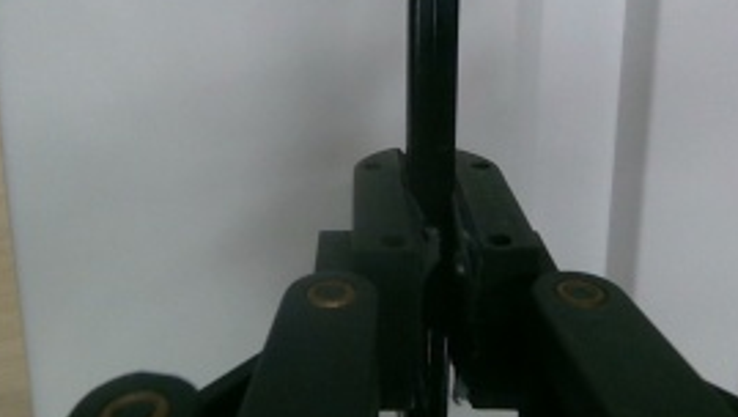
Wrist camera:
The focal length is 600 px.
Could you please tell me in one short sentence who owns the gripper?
I'm afraid I can't tell who owns the gripper from this photo.

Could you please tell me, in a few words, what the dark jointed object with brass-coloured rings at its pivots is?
A robot gripper

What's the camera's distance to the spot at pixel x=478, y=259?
0.080 metres

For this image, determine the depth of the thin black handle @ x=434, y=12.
0.085 metres

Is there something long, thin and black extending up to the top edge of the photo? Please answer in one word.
Yes

